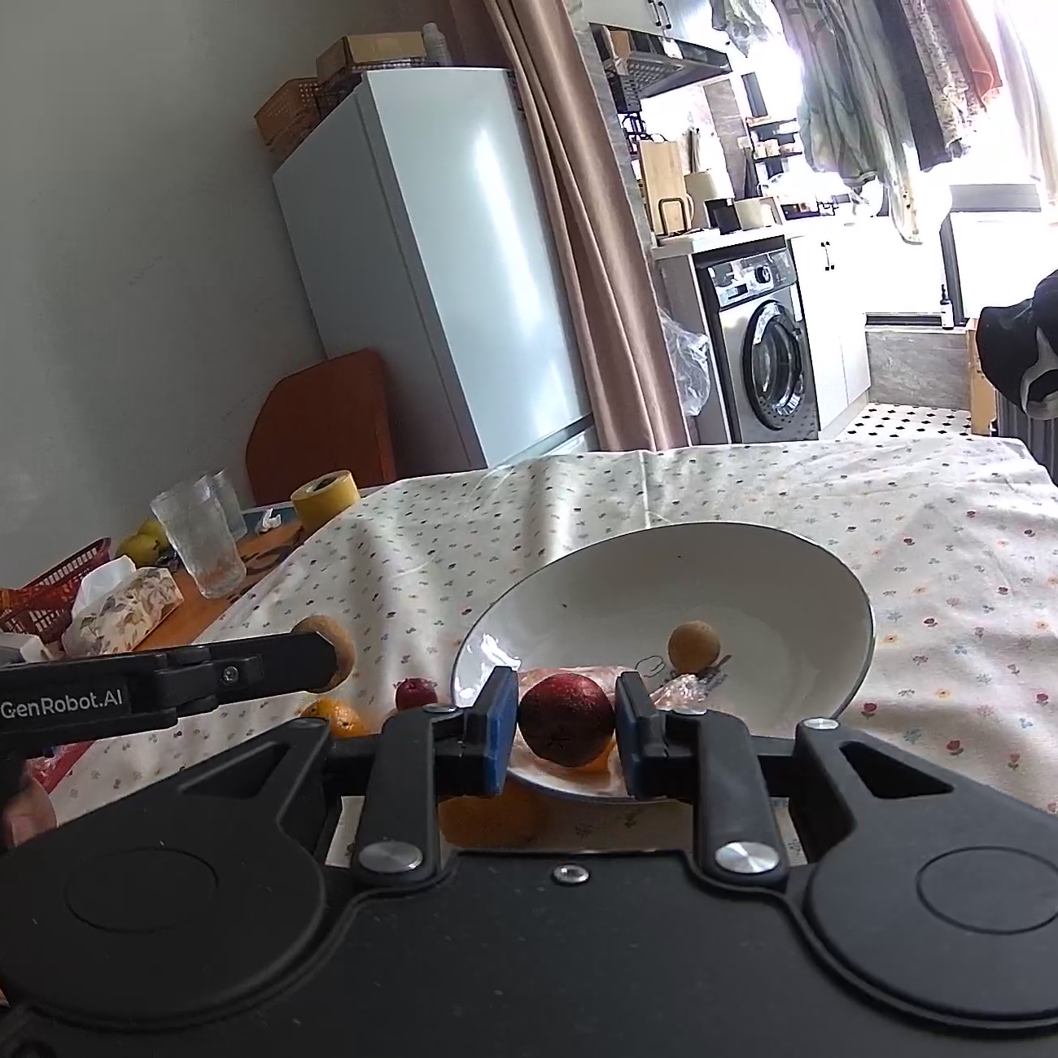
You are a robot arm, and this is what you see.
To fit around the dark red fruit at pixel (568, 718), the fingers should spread 1.9cm.
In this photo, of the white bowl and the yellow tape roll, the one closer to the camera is the white bowl.
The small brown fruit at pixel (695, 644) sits 29.2cm from the camera.
